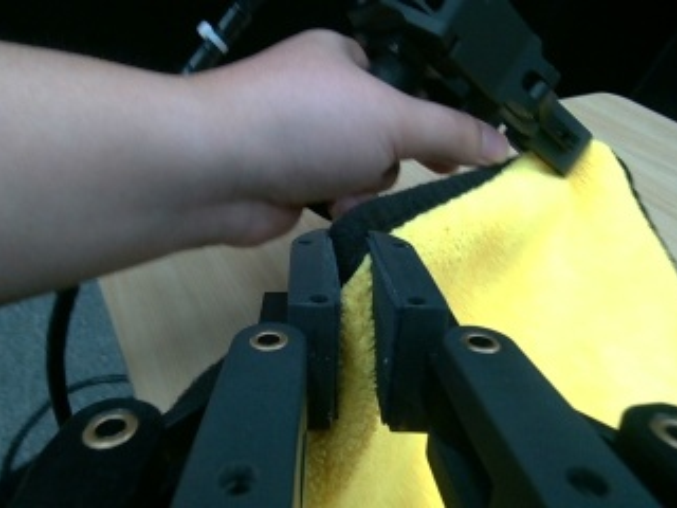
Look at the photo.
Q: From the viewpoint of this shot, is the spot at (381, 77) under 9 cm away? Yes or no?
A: No
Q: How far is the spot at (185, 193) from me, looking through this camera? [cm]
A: 15.1 cm
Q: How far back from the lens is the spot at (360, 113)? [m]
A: 0.166 m
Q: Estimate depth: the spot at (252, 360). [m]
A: 0.066 m
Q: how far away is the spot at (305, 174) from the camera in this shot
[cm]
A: 16.7 cm
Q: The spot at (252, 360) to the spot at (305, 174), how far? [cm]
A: 11.1 cm
